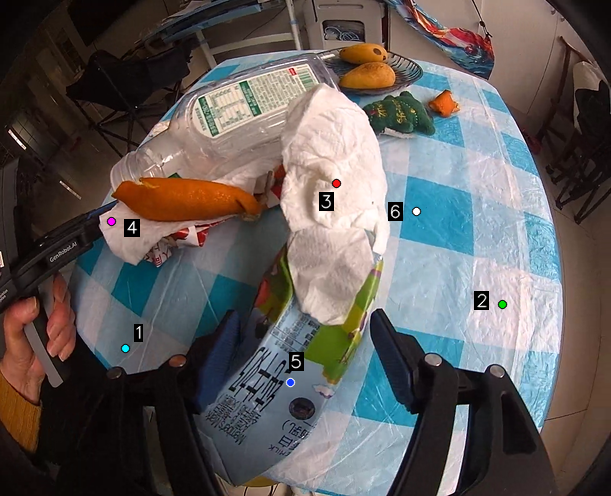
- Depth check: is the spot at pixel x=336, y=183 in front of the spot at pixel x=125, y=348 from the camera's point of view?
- Yes
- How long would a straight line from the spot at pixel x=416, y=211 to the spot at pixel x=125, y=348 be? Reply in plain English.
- Roughly 24.6 centimetres in a straight line.
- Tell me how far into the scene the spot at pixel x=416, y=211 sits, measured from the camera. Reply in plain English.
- The depth is 14.7 centimetres.
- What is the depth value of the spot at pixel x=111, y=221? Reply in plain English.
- Estimated at 10.4 centimetres.
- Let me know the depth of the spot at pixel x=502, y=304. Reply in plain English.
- Somewhere near 11.0 centimetres.
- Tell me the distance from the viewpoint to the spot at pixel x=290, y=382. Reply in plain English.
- Its depth is about 9.0 centimetres.
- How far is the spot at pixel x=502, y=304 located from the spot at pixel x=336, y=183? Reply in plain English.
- That's roughly 13.1 centimetres.
